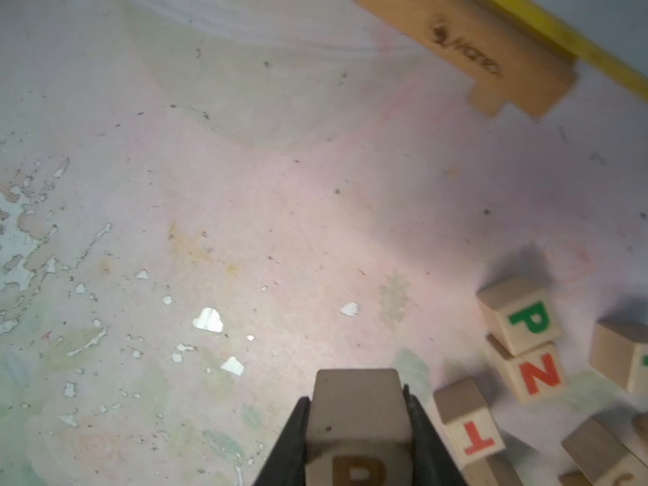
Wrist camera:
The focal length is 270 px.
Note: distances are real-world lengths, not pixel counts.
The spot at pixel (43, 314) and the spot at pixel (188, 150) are 16 cm apart.
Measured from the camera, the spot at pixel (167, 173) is 19 cm away.
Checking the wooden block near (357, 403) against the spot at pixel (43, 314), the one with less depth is the wooden block near (357, 403).
